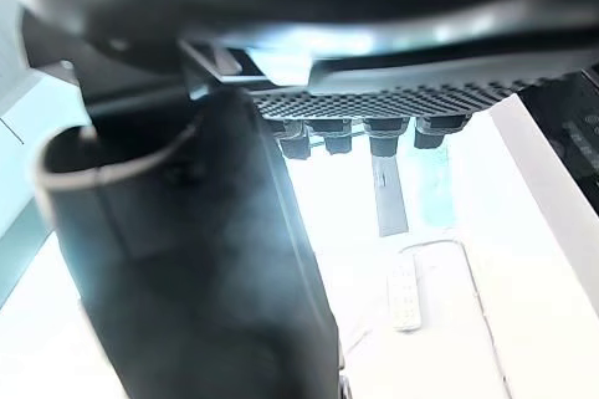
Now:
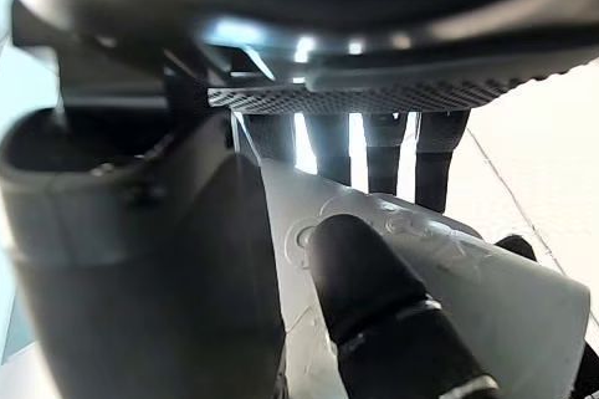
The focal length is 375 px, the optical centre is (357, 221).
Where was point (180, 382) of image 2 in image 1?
on the gripper
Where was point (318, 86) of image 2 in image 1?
on the gripper
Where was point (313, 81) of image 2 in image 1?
on the gripper
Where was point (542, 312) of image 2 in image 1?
out of view
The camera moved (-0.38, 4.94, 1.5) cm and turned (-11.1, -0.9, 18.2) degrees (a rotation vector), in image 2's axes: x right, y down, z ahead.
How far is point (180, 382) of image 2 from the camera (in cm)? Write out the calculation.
Match in image 1: it moves with the camera, so can't triangulate
Estimated depth ~ 5.1 cm
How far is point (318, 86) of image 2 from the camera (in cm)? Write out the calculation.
Match in image 1: it moves with the camera, so can't triangulate
Estimated depth ~ 6.2 cm
